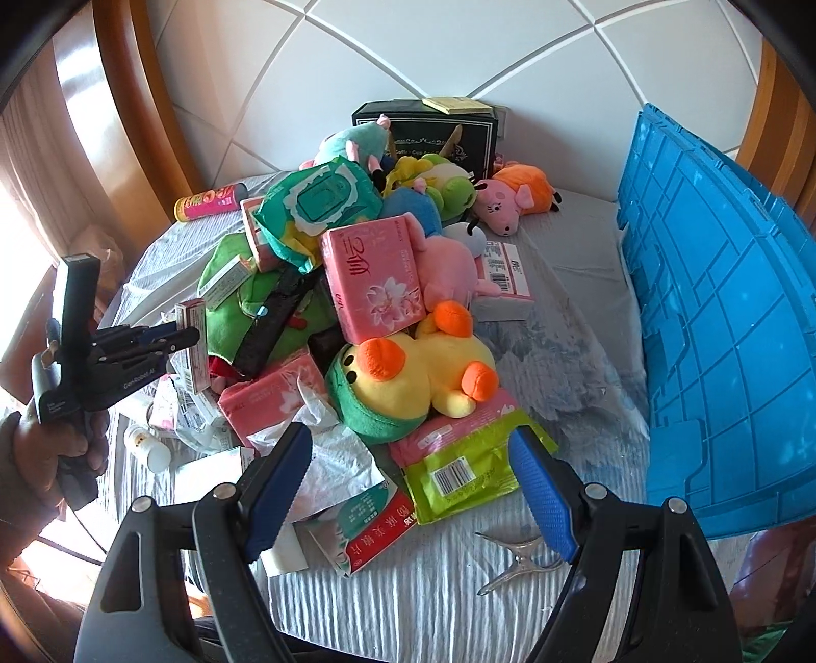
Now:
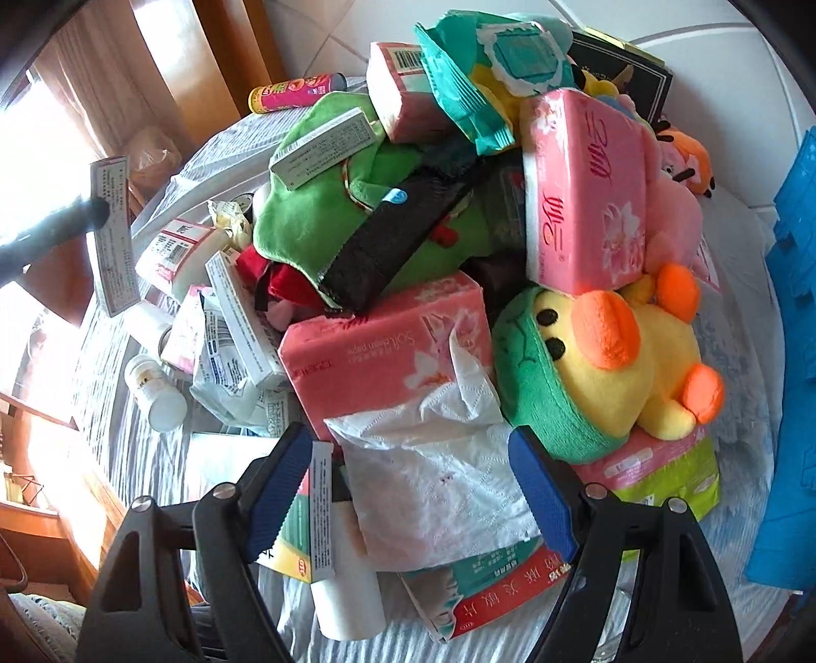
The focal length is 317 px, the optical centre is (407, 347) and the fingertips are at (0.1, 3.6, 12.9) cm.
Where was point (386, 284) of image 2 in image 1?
[267, 358]
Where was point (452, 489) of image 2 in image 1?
[316, 464]
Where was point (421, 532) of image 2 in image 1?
[305, 491]
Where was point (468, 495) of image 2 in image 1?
[326, 466]
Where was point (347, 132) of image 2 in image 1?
[234, 274]
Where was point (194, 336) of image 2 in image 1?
[169, 406]
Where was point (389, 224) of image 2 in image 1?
[260, 328]
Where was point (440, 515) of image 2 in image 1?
[313, 480]
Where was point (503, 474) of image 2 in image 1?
[337, 449]
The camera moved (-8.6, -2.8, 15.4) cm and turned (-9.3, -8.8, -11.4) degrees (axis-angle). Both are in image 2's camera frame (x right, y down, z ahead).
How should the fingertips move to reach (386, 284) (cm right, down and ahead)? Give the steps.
Same point in image 1: (267, 358)
Lens distortion: too large to triangulate
Depth ≈ 17.7 cm
Right of the camera = (x − centre x) × depth / focal length = (386 − 407) × 17.7 / 317 = -1.2 cm
Down from the camera = (y − centre y) × depth / focal length = (284 − 347) × 17.7 / 317 = -3.5 cm
From the fingertips = (right, down, depth) − fingertips = (-1.2, -3.5, 17.7) − (0.1, 3.6, 12.9) = (-1.3, -7.1, 4.8) cm
Would the fingertips close on that exact spot? no
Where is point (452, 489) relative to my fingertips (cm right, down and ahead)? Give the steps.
Same point in image 1: (316, 464)
Lens distortion: too large to triangulate
Depth ≈ 16.1 cm
Right of the camera ≈ 2.5 cm
Down from the camera ≈ 7.9 cm
From the fingertips = (right, down, depth) − fingertips = (2.5, 7.9, 16.1) − (0.1, 3.6, 12.9) = (2.4, 4.3, 3.2) cm
Would the fingertips close on that exact spot? no
